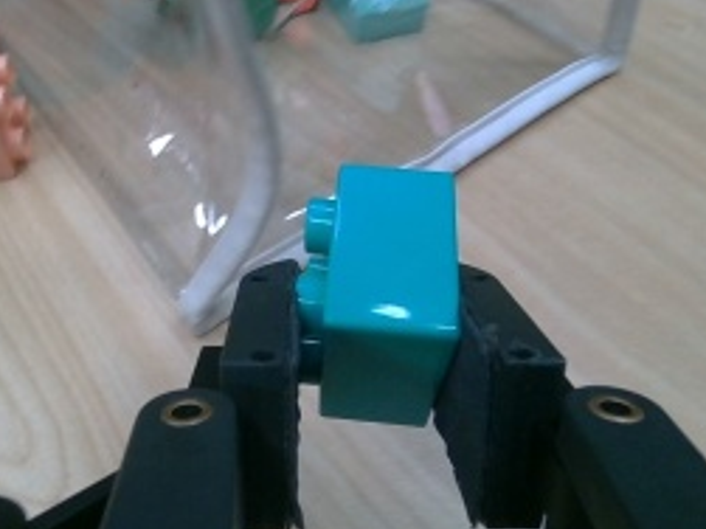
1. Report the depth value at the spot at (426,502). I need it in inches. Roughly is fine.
Roughly 6 inches.
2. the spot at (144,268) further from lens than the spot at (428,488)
Yes.
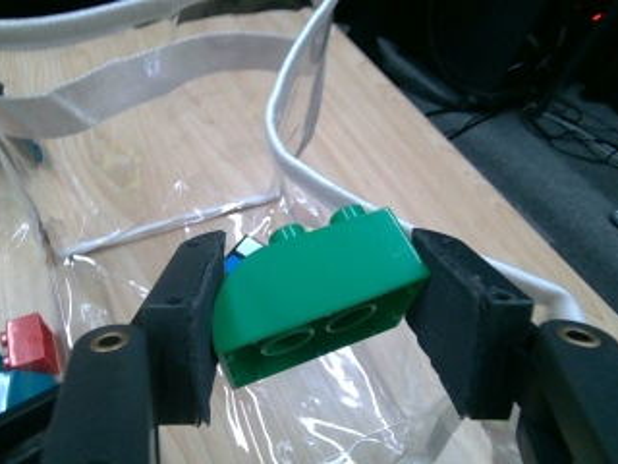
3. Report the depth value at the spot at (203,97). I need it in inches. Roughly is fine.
Roughly 18 inches.
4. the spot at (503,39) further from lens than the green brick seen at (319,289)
Yes.
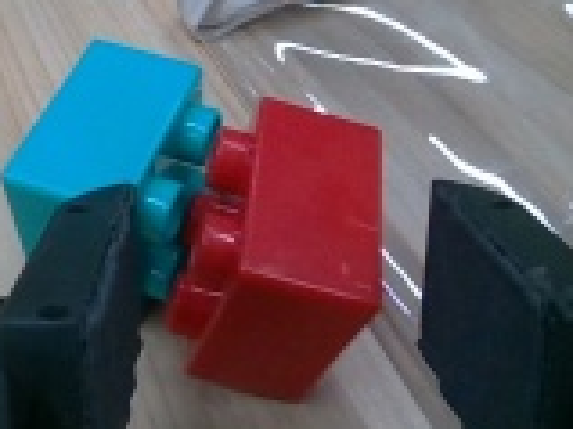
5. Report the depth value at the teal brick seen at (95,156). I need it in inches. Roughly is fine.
Roughly 4 inches.
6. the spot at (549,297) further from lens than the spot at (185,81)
No.
